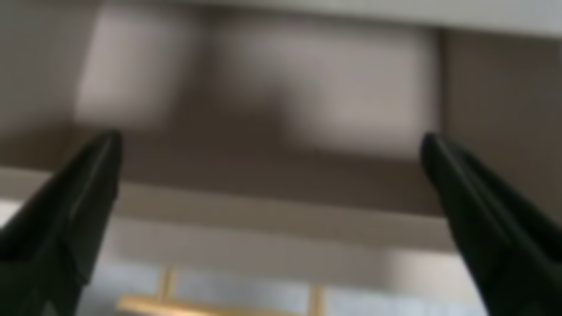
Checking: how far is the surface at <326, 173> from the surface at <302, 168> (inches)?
0.9 inches
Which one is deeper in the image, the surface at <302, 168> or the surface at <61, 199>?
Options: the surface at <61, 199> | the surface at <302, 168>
the surface at <302, 168>
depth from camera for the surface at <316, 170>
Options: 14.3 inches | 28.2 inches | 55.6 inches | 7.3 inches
14.3 inches
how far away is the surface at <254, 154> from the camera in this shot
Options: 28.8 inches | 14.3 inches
14.3 inches
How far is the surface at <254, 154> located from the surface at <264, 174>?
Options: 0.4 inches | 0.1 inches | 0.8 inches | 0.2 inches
0.8 inches
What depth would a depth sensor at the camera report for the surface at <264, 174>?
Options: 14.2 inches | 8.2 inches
14.2 inches
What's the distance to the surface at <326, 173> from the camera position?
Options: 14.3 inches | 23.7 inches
14.3 inches
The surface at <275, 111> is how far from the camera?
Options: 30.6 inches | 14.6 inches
14.6 inches
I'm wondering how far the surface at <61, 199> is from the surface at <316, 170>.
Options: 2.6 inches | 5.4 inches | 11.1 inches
11.1 inches
